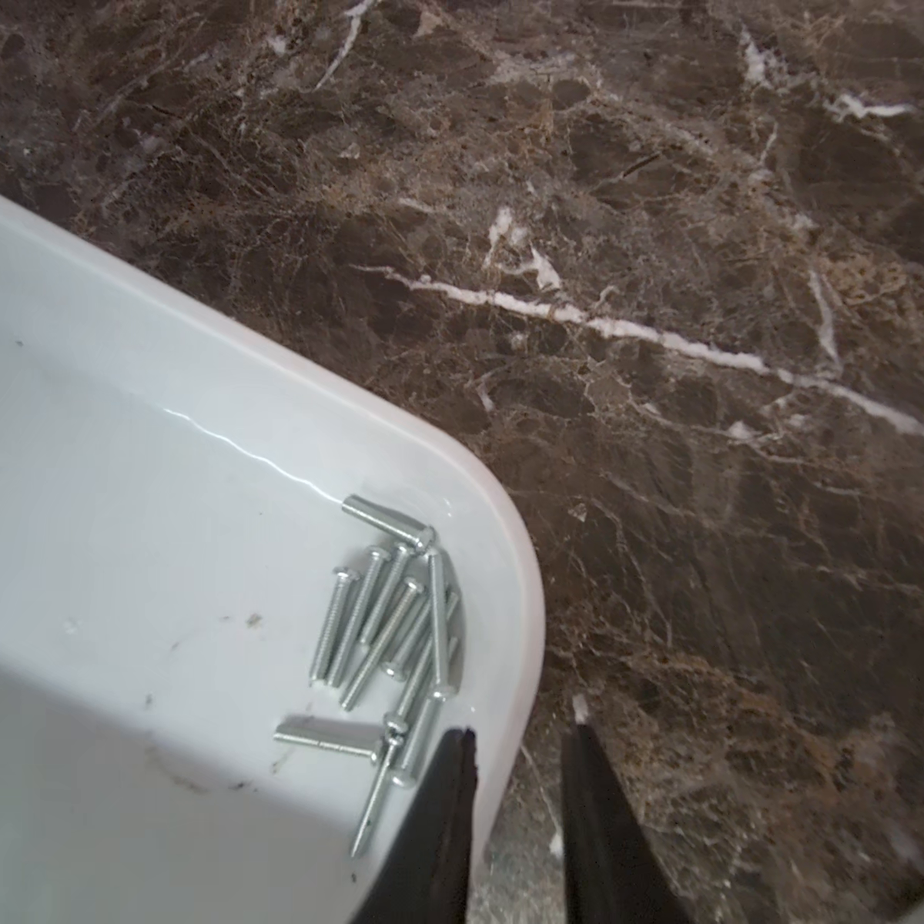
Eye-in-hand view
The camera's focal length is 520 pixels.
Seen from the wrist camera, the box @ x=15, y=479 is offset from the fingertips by 18.1 centimetres left.
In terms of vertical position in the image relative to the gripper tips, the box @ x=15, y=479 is further up.
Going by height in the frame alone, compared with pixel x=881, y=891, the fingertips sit higher.
